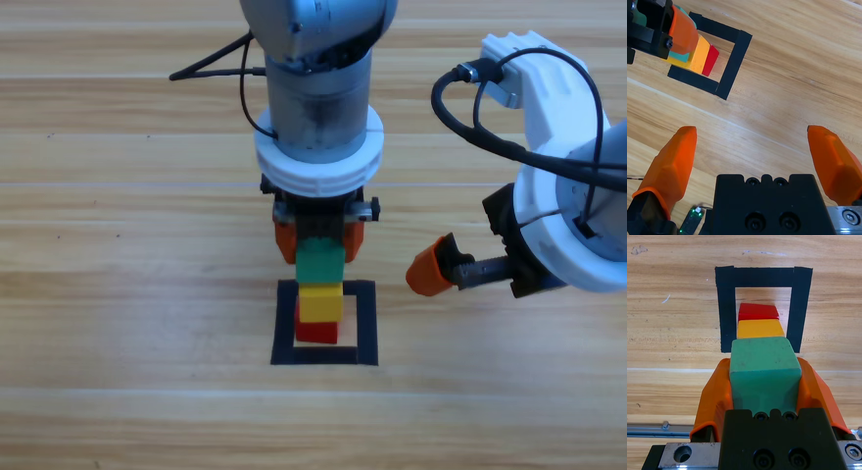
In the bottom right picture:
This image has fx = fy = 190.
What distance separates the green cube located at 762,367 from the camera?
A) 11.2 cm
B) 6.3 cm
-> A)
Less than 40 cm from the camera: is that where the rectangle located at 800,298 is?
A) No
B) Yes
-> B)
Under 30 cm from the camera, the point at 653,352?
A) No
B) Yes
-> B)
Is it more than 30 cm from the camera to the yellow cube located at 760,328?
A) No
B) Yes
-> A)
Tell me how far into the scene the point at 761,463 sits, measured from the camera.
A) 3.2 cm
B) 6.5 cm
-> B)
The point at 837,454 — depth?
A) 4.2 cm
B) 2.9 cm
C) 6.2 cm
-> C)
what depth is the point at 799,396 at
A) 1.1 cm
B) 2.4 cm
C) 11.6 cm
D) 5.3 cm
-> C)
